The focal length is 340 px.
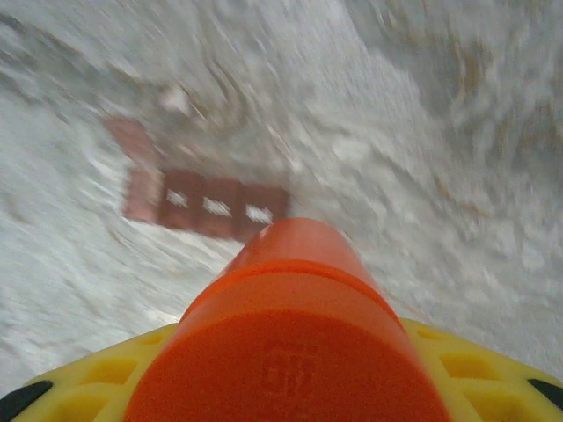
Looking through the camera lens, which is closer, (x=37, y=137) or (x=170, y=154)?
(x=170, y=154)

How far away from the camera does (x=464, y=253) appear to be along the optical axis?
209mm

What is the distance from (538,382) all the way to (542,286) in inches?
6.83

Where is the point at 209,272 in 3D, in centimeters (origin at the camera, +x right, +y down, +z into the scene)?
(-5.2, 4.3, 24.5)

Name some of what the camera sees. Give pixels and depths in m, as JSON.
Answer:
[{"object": "orange bottle", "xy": [290, 334], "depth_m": 0.051}]

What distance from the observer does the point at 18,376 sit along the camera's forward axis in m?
0.28

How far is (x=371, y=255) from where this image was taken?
221mm

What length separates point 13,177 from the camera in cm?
28.6

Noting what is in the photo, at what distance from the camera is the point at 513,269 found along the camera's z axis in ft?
0.67

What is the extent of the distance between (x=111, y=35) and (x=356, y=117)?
7.99 inches

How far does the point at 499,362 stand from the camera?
67 millimetres

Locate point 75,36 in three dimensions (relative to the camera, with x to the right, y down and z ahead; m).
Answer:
(-0.168, -0.141, 0.275)

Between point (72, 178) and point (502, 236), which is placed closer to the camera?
point (502, 236)

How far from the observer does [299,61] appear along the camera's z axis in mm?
234

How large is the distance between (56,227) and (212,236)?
14.7cm

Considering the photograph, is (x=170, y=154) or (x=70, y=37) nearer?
(x=170, y=154)

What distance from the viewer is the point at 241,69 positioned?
0.796ft

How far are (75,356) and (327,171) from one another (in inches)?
9.58
